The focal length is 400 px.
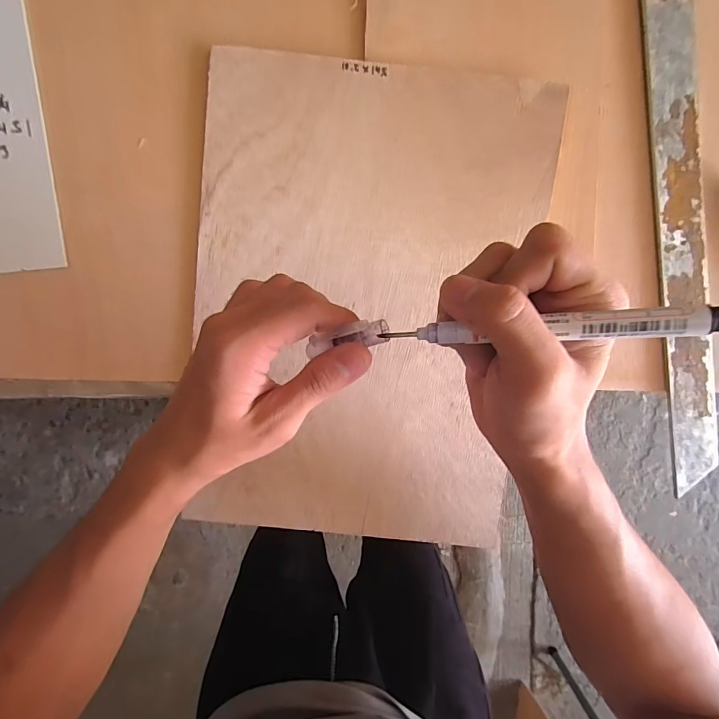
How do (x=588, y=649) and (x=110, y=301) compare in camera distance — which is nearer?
(x=588, y=649)

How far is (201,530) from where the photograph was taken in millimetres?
1130

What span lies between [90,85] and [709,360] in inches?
21.03

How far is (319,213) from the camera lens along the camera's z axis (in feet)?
1.006

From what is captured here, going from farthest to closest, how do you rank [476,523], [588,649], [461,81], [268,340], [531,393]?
[476,523] > [461,81] > [588,649] > [268,340] > [531,393]

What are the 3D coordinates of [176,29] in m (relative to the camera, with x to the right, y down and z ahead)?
(-0.136, -0.245, 0.294)

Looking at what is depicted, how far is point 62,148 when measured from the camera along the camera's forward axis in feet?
0.984

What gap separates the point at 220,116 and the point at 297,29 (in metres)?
0.087

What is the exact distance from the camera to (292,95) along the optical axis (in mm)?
294

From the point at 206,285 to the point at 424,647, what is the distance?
458mm

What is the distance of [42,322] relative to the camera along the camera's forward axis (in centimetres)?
31.8

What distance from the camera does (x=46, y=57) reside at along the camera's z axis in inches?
11.63

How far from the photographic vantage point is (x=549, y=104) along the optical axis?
294 millimetres

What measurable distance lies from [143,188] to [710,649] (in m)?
0.478

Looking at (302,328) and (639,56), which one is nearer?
(302,328)

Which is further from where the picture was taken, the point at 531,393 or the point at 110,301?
the point at 110,301

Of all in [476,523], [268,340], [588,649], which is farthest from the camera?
[476,523]

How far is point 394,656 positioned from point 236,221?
0.479m

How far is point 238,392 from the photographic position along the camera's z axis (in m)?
0.180

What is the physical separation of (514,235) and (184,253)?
10.12 inches

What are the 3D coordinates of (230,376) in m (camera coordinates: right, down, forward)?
(-0.057, 0.007, 0.176)

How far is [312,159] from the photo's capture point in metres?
0.300

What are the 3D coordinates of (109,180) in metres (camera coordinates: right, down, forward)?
(-0.189, -0.136, 0.301)
